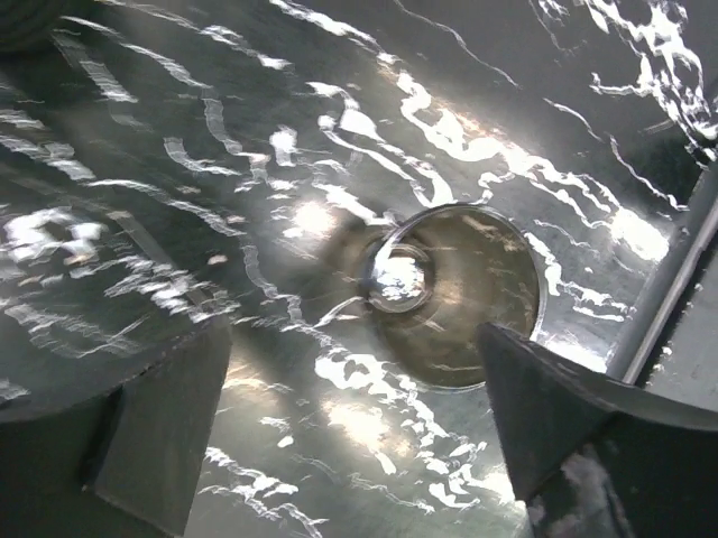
closer to viewer the spot at pixel x=596, y=298 vs the spot at pixel x=85, y=105: spot at pixel x=85, y=105
distance from camera to the spot at pixel x=140, y=397 (centimetres): 9
deeper of the spot at pixel x=541, y=261 and the spot at pixel x=184, y=299: spot at pixel x=541, y=261
dist the spot at pixel x=596, y=298 to the spot at pixel x=85, y=105 (centimetres): 36
the spot at pixel x=432, y=448 z distance from camera (centimetres): 31
distance from camera to the spot at pixel x=403, y=118 (centimetres): 28
